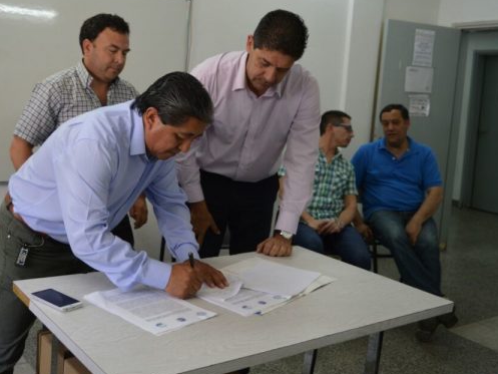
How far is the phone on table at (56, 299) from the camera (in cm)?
146.4
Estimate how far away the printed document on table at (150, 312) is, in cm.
146.3
